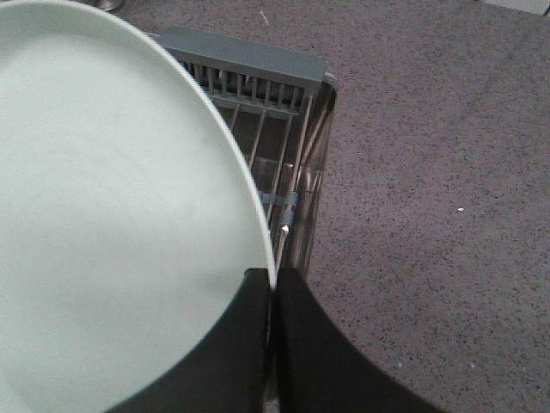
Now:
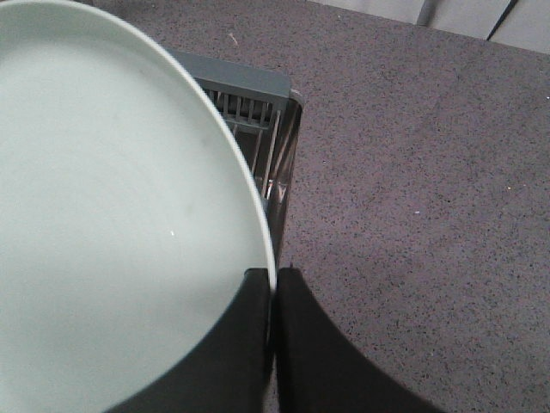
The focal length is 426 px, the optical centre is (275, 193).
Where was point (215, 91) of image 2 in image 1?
[243, 75]
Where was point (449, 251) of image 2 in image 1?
[494, 253]
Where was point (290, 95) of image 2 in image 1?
[323, 78]
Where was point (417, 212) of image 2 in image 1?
[460, 210]
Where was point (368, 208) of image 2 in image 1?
[406, 205]
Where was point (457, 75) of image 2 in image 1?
[509, 55]
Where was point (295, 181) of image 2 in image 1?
[327, 175]
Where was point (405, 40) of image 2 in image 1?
[451, 15]
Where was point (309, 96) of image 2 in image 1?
[345, 80]
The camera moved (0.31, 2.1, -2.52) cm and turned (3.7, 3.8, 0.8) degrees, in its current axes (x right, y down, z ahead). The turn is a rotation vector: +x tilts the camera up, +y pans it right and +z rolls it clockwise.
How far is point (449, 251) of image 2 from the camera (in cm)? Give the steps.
Match in image 1: (494, 253)
Lens distortion: small
Corrected for the turn = (494, 253) rotated by (-3.7, -3.8, -0.8) degrees = (463, 276)
Disparity in y = 276 - 251 = 25 px
Pixels from centre = 276 - 193 = 83 px
Depth = (focal length · move down - pixels from centre · move ahead) / disparity = (426 · 2.1 - 83 · (-2.52)) / 25 = (894.6 - (-209.16)) / 25 = 1103.76 / 25 = 44.2 cm
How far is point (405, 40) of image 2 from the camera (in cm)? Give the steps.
Match in image 1: (451, 15)
Lens distortion: small
Corrected for the turn = (451, 15) rotated by (-3.7, -3.8, -0.8) degrees = (413, 48)
Disparity in x = 413 - 405 = 8 px, too small to triangulate
Depth by eye ≈ 59.7 cm
